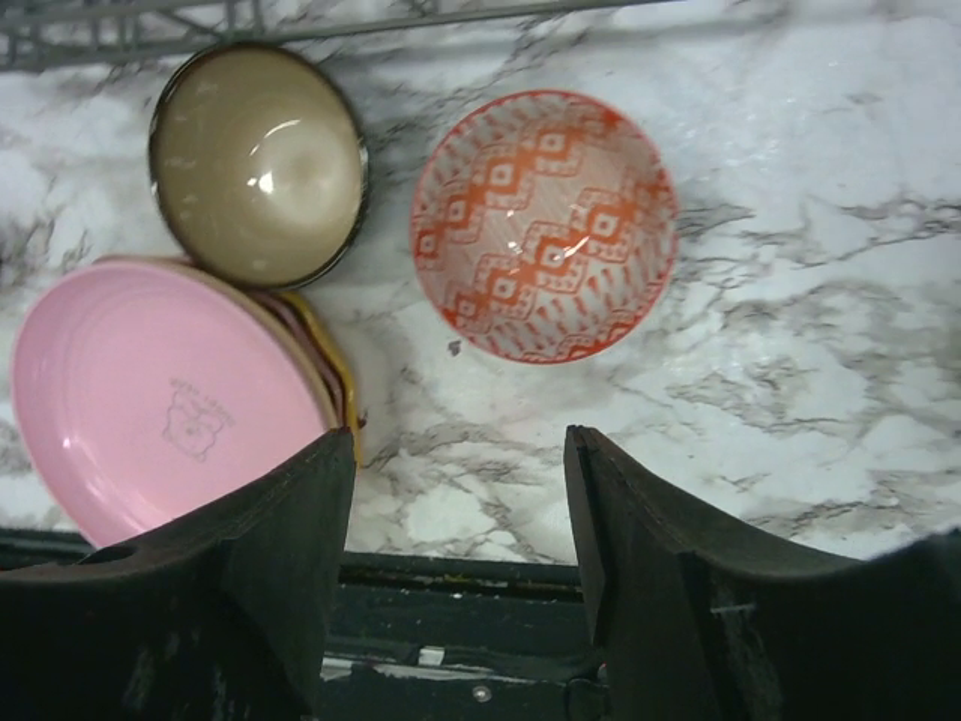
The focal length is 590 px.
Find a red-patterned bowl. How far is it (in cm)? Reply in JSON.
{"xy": [545, 239], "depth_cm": 30.6}
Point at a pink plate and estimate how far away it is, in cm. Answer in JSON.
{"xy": [158, 398], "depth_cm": 33.4}
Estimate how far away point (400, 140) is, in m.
0.314
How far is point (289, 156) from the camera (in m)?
0.316
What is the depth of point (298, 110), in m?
0.301
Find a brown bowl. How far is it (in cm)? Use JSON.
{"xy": [259, 150], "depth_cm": 31.5}
